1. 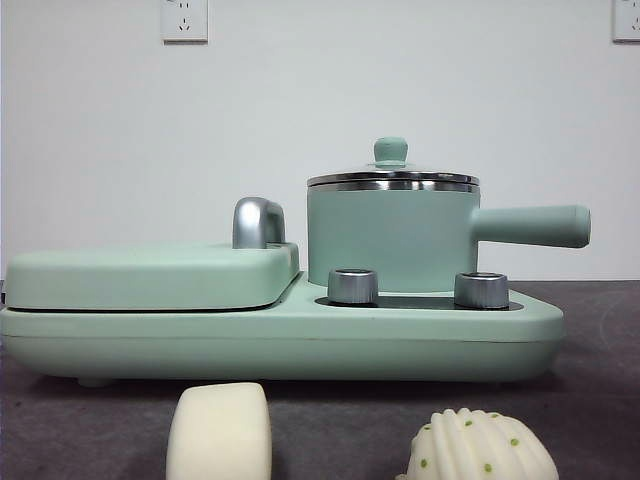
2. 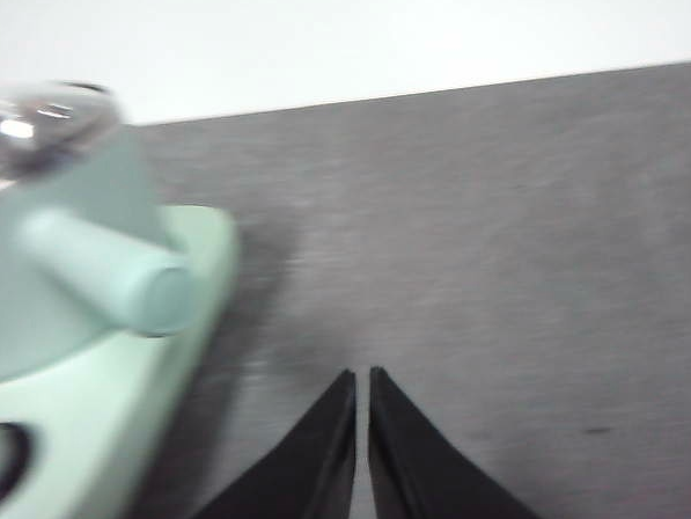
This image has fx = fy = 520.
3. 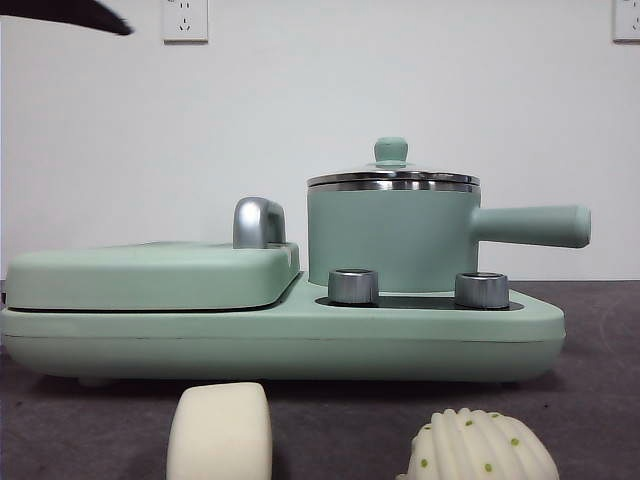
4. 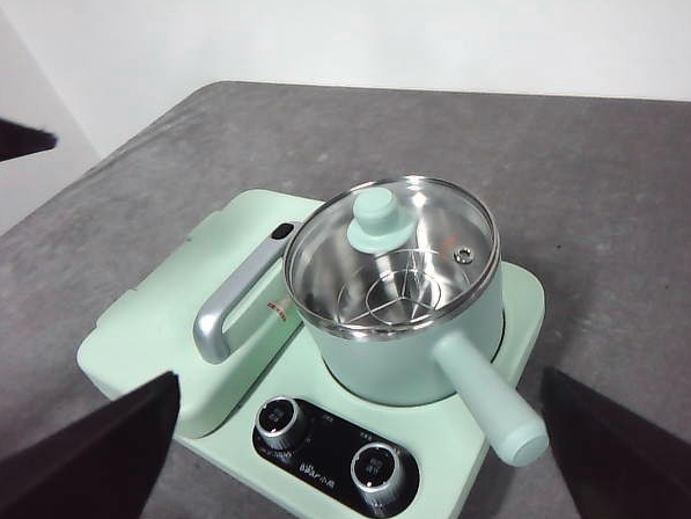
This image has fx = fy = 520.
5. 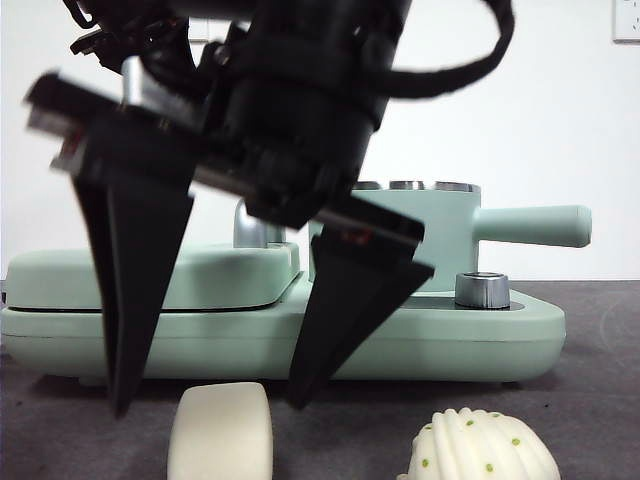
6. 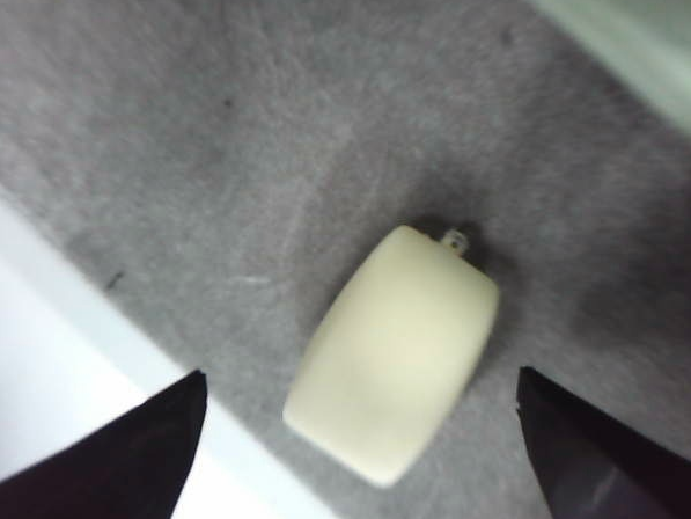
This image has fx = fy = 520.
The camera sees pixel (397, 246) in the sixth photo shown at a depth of 0.129 metres.
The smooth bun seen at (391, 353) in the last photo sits 0.118 metres from the camera.
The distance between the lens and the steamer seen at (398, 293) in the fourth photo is 0.388 metres.
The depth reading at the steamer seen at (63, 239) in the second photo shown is 0.214 metres.
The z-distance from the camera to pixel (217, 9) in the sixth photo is 0.152 metres.
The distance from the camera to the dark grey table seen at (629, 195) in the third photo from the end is 0.550 metres.
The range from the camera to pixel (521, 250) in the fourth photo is 0.534 metres.
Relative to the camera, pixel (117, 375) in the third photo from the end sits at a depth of 0.433 metres.
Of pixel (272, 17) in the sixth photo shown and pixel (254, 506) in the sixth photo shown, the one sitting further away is pixel (254, 506) in the sixth photo shown.
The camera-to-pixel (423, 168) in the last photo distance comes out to 0.145 metres.
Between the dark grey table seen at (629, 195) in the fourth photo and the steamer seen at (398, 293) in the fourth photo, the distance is 0.322 metres.
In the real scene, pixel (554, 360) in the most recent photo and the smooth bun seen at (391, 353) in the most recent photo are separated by 0.057 metres, point to point.
